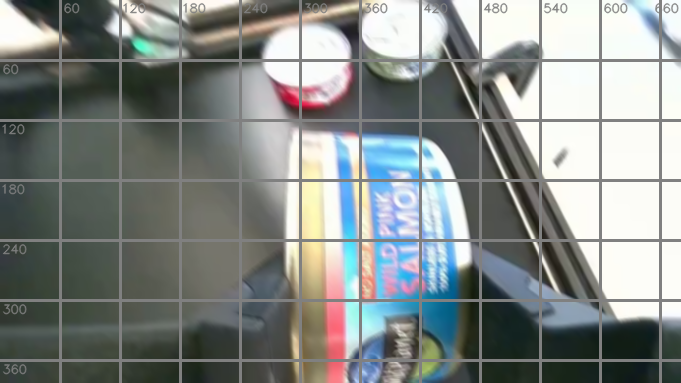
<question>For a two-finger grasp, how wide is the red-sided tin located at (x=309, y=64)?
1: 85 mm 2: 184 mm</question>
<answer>1</answer>
